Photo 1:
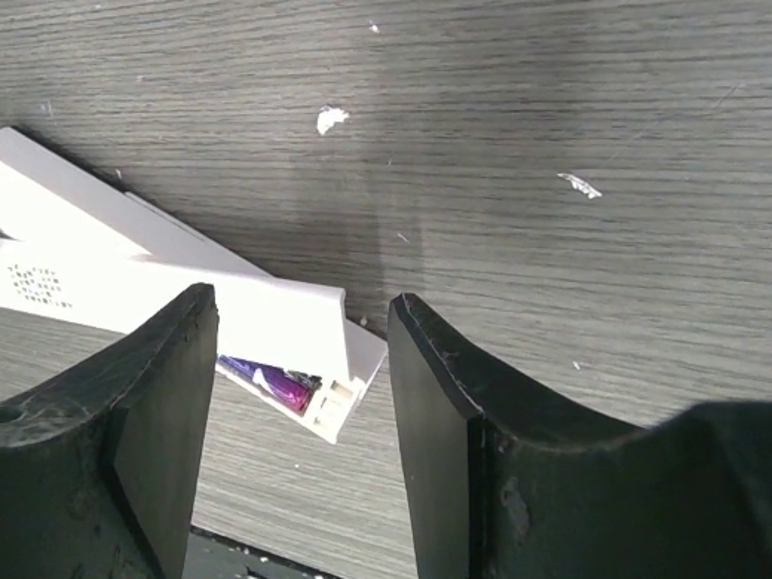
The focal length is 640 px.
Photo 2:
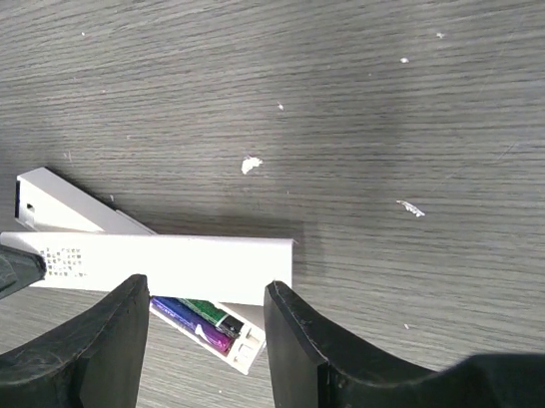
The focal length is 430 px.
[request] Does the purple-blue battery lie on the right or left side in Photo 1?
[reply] Left
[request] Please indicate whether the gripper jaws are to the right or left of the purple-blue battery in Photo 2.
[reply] Right
